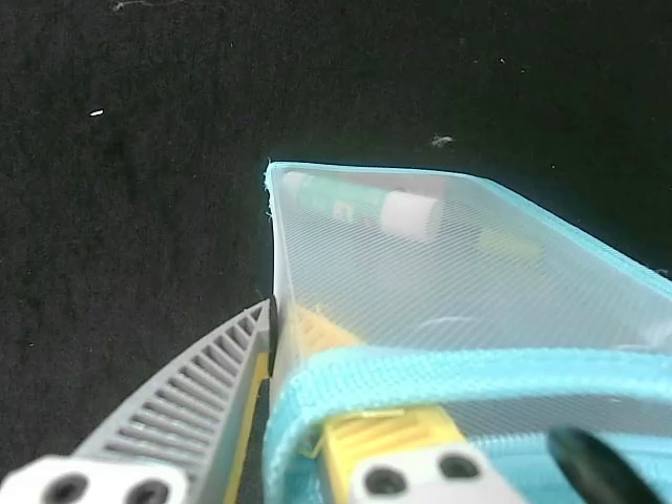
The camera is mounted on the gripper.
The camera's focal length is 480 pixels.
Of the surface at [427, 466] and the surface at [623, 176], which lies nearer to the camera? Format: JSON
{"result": "surface at [427, 466]"}
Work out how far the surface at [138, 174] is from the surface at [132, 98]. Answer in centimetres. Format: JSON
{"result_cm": 4.6}
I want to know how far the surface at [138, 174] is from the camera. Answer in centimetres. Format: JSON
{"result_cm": 28.9}
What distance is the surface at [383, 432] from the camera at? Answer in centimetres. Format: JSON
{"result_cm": 8.8}
